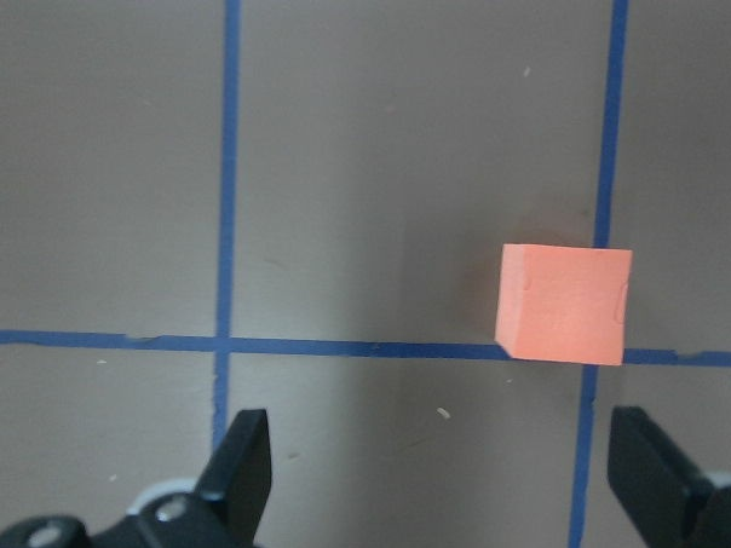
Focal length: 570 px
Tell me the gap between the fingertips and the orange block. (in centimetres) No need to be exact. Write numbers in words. Seventeen centimetres.
